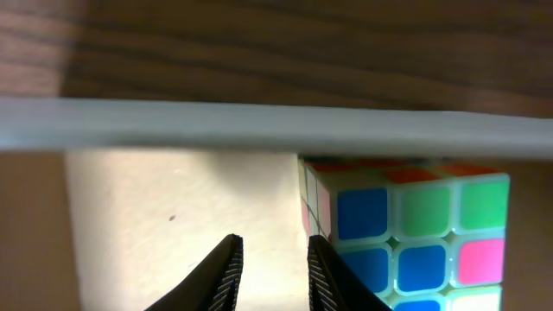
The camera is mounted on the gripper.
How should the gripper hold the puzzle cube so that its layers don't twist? Grip it squarely across two opposite faces with gentle, even pressure.
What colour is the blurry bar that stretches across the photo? The bar is a pale bluish grey.
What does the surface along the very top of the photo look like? Dark brown wood grain
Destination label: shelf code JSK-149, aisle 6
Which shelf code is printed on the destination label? JSK-149
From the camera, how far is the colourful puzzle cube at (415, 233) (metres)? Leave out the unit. 0.086
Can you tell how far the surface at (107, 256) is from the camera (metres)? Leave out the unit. 0.141
